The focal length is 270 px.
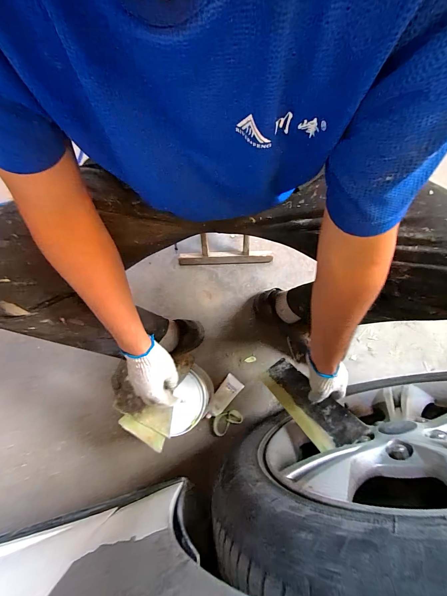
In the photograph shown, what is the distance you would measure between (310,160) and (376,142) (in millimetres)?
67

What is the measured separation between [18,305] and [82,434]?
0.49 metres

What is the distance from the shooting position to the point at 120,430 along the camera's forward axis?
0.73 m

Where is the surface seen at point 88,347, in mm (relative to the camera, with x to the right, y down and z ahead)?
(-276, 101, 544)

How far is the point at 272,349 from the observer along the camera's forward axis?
2.481 ft

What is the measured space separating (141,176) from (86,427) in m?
0.71

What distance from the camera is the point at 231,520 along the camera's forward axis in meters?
0.32

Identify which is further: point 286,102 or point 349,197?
point 349,197

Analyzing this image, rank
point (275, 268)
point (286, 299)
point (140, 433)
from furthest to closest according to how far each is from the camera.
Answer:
point (275, 268), point (286, 299), point (140, 433)

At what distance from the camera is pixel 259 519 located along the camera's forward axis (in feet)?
0.94

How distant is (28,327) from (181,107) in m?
0.40

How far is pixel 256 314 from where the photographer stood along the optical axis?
0.78 m

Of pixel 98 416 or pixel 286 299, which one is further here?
pixel 98 416

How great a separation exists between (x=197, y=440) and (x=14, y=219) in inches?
25.42

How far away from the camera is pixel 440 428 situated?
407 mm

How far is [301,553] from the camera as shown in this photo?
236 millimetres

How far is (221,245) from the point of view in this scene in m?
0.84

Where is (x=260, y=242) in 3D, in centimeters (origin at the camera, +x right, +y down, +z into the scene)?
(11.6, -17.5, 83.5)

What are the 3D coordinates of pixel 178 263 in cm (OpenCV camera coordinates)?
(-13.8, -10.8, 81.9)

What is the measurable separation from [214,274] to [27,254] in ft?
1.65

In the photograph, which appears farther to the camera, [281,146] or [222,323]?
[222,323]

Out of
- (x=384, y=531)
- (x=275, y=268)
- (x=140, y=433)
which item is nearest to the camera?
(x=384, y=531)

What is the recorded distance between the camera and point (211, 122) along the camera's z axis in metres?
0.23
